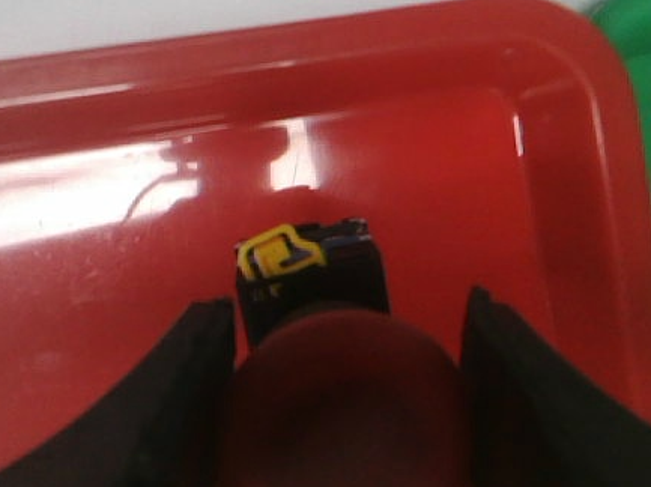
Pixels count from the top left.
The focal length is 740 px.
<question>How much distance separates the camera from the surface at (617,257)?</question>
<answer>8.1 inches</answer>
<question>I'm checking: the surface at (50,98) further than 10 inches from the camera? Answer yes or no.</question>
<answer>no</answer>
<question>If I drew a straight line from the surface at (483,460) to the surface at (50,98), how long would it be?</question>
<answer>5.4 inches</answer>
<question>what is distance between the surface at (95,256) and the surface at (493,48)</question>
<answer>5.1 inches</answer>
